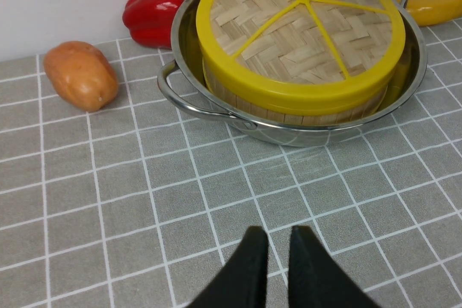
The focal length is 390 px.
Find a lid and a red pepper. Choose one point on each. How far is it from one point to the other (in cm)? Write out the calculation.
Lid: at (303, 54), depth ≈ 36.0 cm
Red pepper: at (149, 14), depth ≈ 44.6 cm
Difference in the image plane ≈ 18.4 cm
Depth difference = 44.6 - 36.0 = 8.6 cm
Total distance = sqrt(difference in the image plane^2 + depth difference^2) = sqrt(18.4^2 + 8.6^2) = 20.3 cm
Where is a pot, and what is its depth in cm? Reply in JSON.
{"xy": [276, 133], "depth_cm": 36.2}
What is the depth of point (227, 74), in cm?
35.7
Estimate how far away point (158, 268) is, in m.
0.33
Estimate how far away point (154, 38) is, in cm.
46.5
